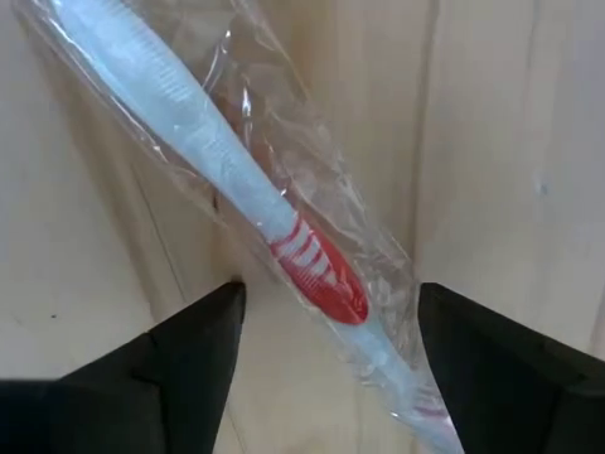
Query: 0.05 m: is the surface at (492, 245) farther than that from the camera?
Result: yes
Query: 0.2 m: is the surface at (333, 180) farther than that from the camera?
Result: no
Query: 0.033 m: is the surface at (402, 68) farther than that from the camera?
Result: yes
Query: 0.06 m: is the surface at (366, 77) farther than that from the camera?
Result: yes
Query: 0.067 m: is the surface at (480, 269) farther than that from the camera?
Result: yes
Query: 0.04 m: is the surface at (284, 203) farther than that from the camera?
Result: yes
